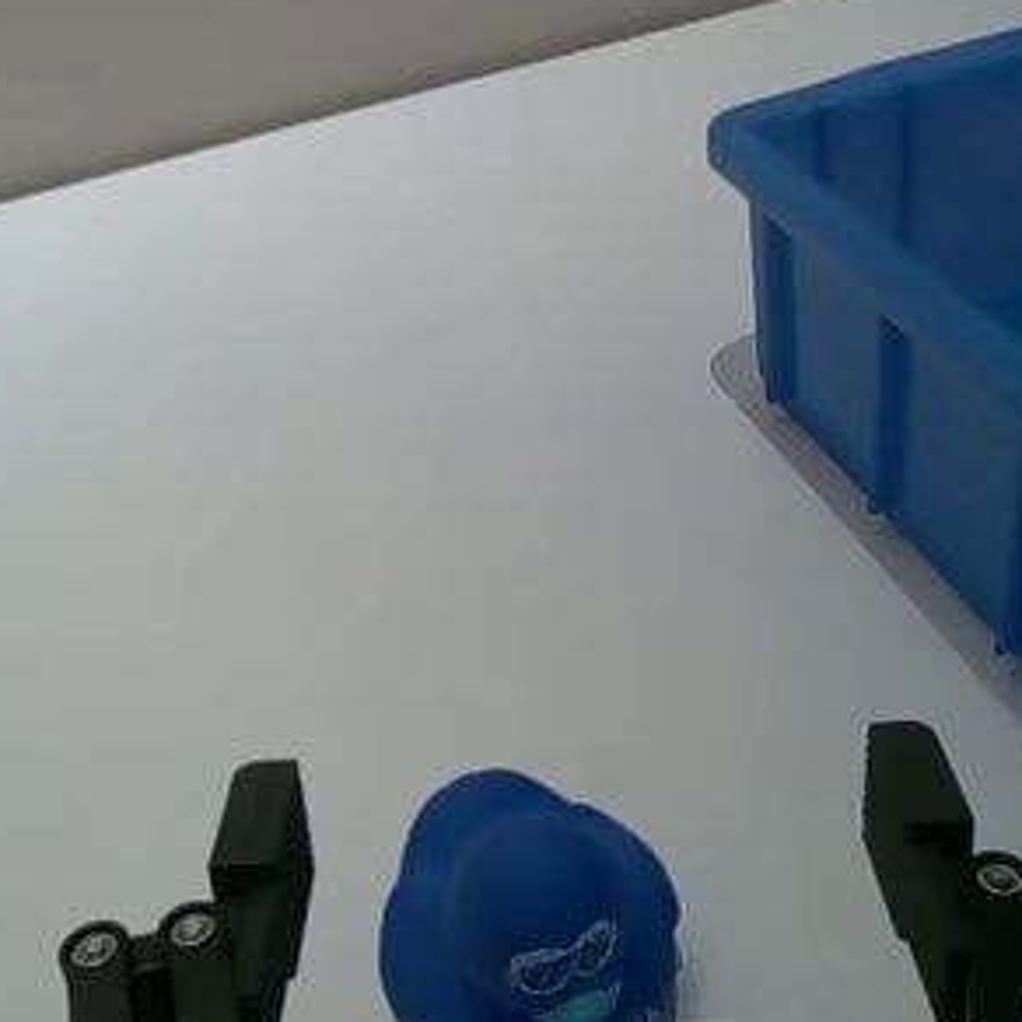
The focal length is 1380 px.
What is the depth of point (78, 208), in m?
0.457
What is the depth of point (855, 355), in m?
0.297
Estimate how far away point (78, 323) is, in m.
0.398
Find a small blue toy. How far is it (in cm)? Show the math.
Position in the image: (533, 911)
Edges: (379, 931), (677, 931)
Apparent size = 677 - 379 = 298 px
True size ≈ 4.5 cm
Depth = focal length · true size / apparent size = 1380 · 4.5 / 298 = 20.8 cm
